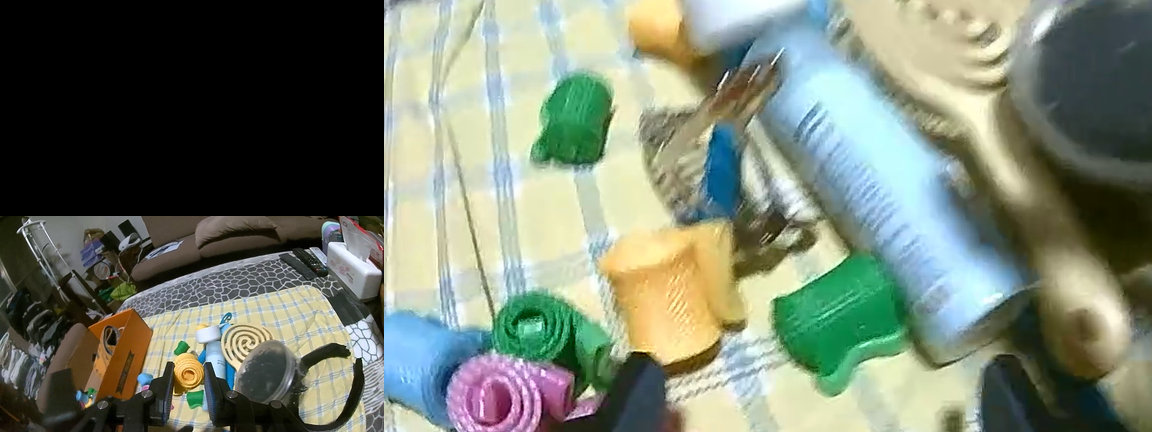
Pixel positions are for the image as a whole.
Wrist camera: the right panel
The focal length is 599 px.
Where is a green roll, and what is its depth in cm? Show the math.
Pixel: (837, 322)
Opposite edges: (789, 357), (897, 289)
Apparent span = √((897 - 789)² + (357 - 289)²) = 128 px
Actual span ≈ 3.3 cm
Depth = focal length × actual span / apparent span = 599 × 3.3 / 128 = 15.4 cm
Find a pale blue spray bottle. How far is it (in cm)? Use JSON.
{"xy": [866, 168], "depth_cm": 16.3}
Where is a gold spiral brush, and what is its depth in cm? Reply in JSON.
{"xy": [943, 52], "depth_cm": 20.1}
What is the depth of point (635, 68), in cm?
22.4
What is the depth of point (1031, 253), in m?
0.163
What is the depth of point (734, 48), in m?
0.199
